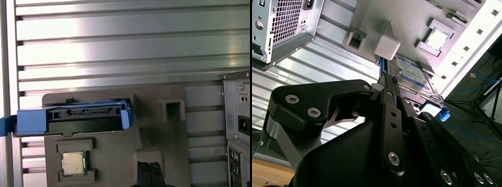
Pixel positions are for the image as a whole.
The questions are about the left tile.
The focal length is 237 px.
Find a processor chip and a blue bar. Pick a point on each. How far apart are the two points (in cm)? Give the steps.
Processor chip: at (73, 163), depth ≈ 34.6 cm
Blue bar: at (82, 115), depth ≈ 21.4 cm
Difference across the image ≈ 10.0 cm
Depth difference = 34.6 - 21.4 = 13.2 cm
Total distance = √(difference across the image² + depth difference²) = √(10.0² + 13.2²) = 16.6 cm
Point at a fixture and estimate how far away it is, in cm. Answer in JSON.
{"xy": [167, 138], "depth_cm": 36.3}
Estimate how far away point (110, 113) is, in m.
0.21
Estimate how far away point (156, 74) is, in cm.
37.2
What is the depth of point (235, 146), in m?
0.33
